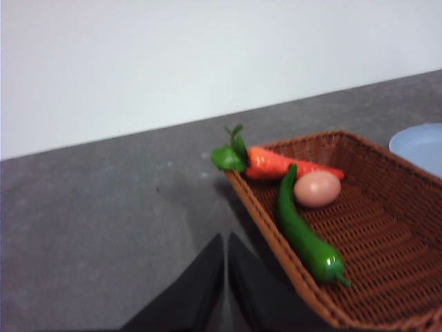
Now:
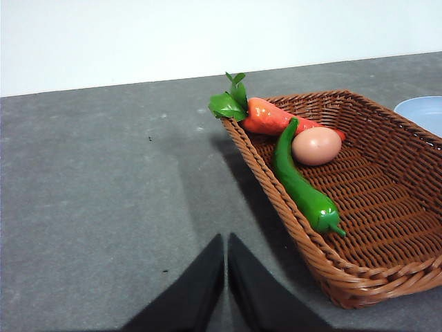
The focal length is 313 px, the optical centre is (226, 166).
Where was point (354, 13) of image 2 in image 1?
[343, 46]
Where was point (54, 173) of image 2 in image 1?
[70, 234]
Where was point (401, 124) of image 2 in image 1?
[396, 163]
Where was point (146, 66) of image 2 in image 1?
[149, 115]
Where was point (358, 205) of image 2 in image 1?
[362, 246]
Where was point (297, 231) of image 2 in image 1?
[303, 289]
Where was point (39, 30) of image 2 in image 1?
[48, 92]
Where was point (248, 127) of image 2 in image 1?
[250, 176]
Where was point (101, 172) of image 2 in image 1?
[114, 229]
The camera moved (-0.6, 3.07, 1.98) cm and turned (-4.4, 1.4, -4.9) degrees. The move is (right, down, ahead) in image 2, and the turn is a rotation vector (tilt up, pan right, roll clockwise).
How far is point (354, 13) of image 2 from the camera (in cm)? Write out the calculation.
Same point in image 1: (343, 46)
Lens distortion: small
Without the rotation = (343, 46) rotated by (4.4, -1.4, 4.9) degrees = (349, 29)
Disparity in y = 29 - 13 = 16 px
Pixels from centre = 29 - 166 = -137 px
Depth = (focal length · move down - pixels from centre · move ahead) / disparity = (313 · 3.07 - (-137) · 1.98) / 16 = (960.91 - (-271.26)) / 16 = 1232.17 / 16 = 77.0 cm
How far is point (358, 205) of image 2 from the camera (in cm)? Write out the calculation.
Same point in image 1: (362, 246)
Lens distortion: small
Without the rotation = (362, 246) rotated by (4.4, -1.4, 4.9) degrees = (345, 231)
Disparity in y = 231 - 205 = 26 px
Pixels from centre = 231 - 166 = 65 px
Depth = (focal length · move down - pixels from centre · move ahead) / disparity = (313 · 3.07 - 65 · 1.98) / 26 = (960.91 - 128.7) / 26 = 832.21 / 26 = 32.0 cm
